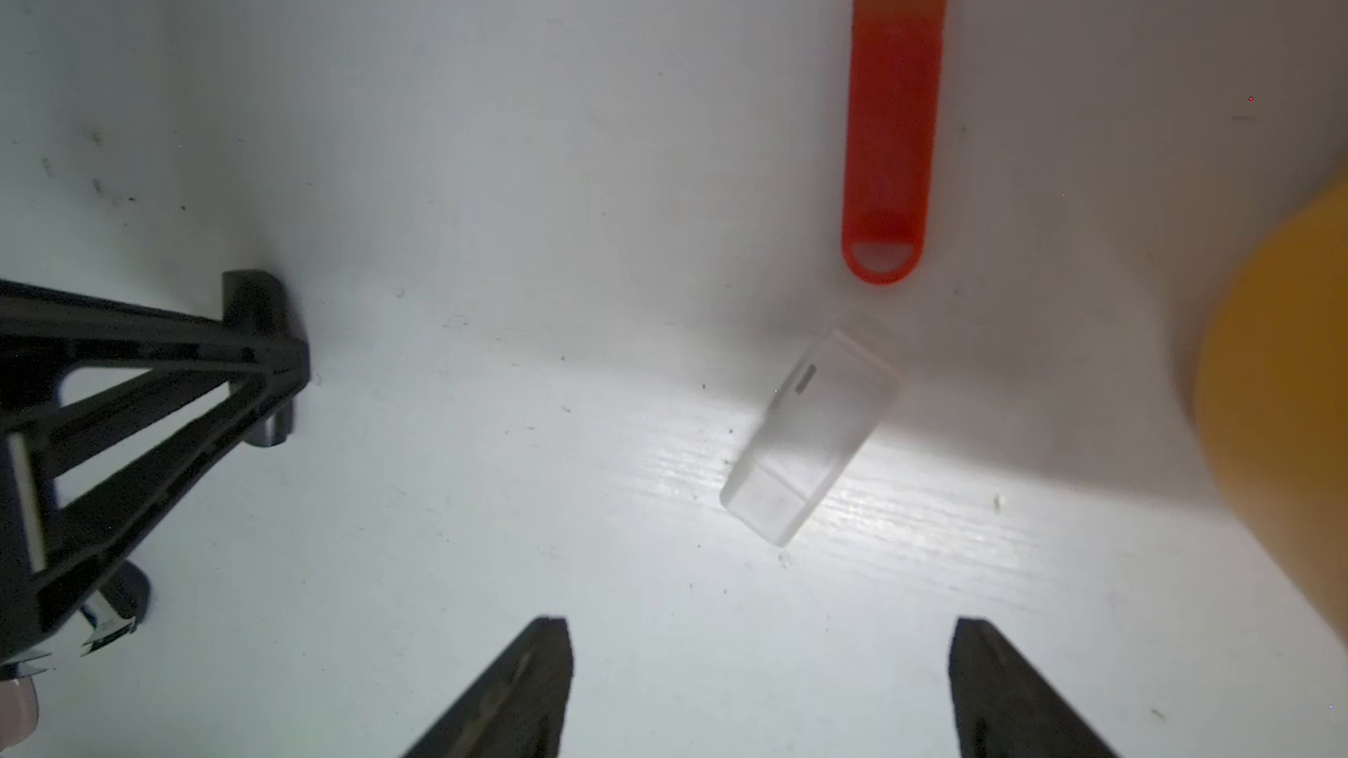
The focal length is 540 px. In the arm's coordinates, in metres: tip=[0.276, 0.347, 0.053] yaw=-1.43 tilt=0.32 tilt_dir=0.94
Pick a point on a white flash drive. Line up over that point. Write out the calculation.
White flash drive: at (808, 439)
Going straight down, the gripper lands at: (786, 517)
Error right in the picture ~ 0.005 m
Error up in the picture ~ 0.021 m
Picture right, in the arm's axes = (cos(yaw), sin(yaw)) = (cos(-1.43), sin(-1.43)) = (0.140, -0.990)
Picture up, in the arm's axes = (-sin(yaw), cos(yaw)) = (0.990, 0.140)
Move = error right * picture right + error up * picture up = 0.005 * (0.140, -0.990) + 0.021 * (0.990, 0.140) = (0.021, -0.002) m
Goal = tip + move = (0.276, 0.347) + (0.021, -0.002) = (0.297, 0.345) m
Distance to move = sqrt(0.021**2 + (-0.002)**2) = 0.021 m
Lined up before the move (within 0.02 m)? 0.021 >= 0.02, so no
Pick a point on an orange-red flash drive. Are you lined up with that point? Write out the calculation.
Orange-red flash drive: at (889, 96)
Going straight down, the gripper lands at: (786, 517)
Error right in the picture ~ 0.020 m
Error up in the picture ~ 0.090 m
Picture right, in the arm's axes = (cos(yaw), sin(yaw)) = (cos(-1.43), sin(-1.43)) = (0.140, -0.990)
Picture up, in the arm's axes = (-sin(yaw), cos(yaw)) = (0.990, 0.140)
Move = error right * picture right + error up * picture up = 0.020 * (0.140, -0.990) + 0.090 * (0.990, 0.140) = (0.092, -0.007) m
Goal = tip + move = (0.276, 0.347) + (0.092, -0.007) = (0.368, 0.340) m
Distance to move = sqrt(0.092**2 + (-0.007)**2) = 0.092 m
Lined up (within 0.02 m)? 0.092 >= 0.02, so no
